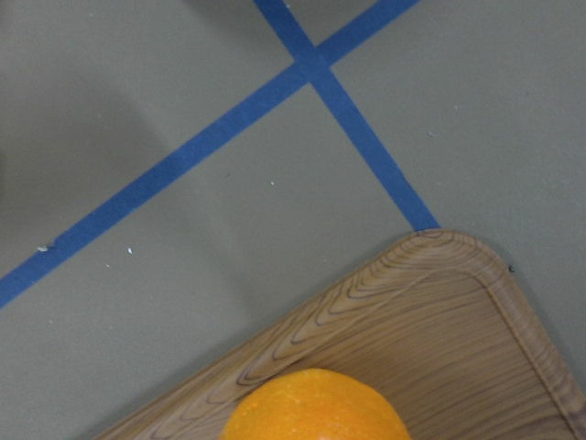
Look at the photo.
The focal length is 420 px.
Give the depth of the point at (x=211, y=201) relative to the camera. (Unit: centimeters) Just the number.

17.8

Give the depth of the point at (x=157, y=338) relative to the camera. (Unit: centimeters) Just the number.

18.3

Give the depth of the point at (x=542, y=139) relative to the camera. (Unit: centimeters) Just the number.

18.0

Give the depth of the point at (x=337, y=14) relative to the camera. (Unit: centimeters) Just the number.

17.3

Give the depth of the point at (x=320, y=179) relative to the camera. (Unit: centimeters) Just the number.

17.9

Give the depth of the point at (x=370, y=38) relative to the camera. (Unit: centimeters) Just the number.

17.4

